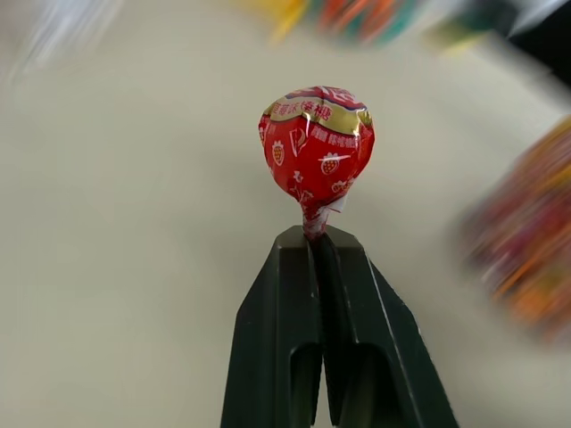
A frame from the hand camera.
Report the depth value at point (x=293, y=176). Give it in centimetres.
Somewhere near 7.9 cm.

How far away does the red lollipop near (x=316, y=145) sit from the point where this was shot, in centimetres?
I'd estimate 7.6 cm.

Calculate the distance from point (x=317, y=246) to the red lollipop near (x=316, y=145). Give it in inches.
Looks like 1.0 in.

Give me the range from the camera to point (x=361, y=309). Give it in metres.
The depth is 0.064 m.

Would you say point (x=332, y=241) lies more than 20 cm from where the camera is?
No

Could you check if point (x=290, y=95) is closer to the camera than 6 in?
Yes

